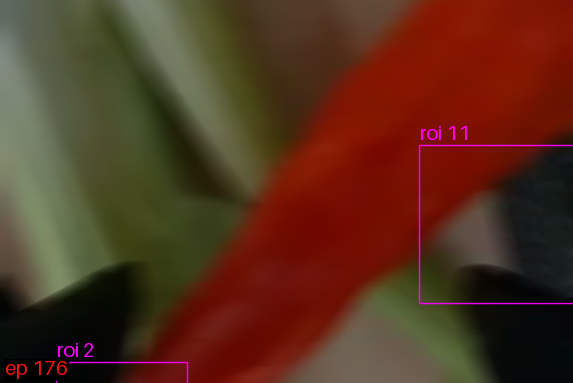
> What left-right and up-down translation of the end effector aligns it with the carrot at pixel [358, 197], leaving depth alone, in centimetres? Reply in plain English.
0.5 centimeters to the right and 2.8 centimeters up should do it.
